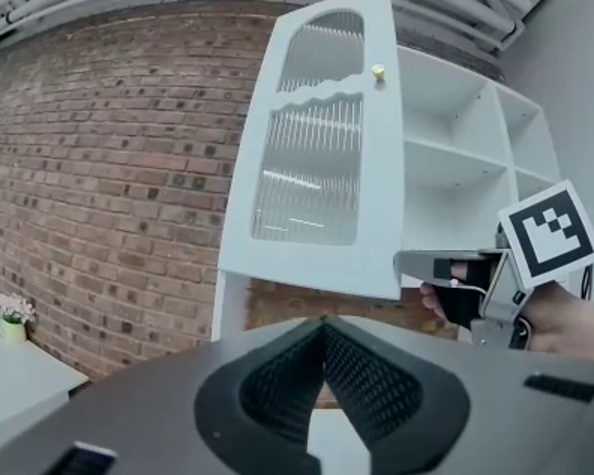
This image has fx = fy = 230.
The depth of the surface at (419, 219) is 65.9 cm.
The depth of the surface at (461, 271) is 18.0 cm.
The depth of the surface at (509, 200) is 44.4 cm.
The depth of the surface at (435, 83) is 53.6 cm.
